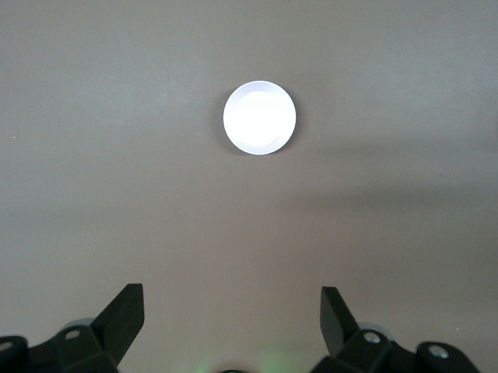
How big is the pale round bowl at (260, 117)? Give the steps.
Physical span ≈ 12.2 cm
Edge pixels: (259, 81), (259, 155)
Apparent span = 155 - 81 = 74 px
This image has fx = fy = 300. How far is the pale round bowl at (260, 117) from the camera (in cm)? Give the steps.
Distance = focal length · physical span / apparent span = 300 · 12.2 / 74 = 49.5 cm
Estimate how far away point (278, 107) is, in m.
0.519
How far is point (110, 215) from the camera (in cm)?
58.9
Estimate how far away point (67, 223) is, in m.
0.596
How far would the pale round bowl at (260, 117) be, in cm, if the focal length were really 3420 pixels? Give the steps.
Distance = focal length · physical span / apparent span = 3420 · 12.2 / 74 = 563.8 cm
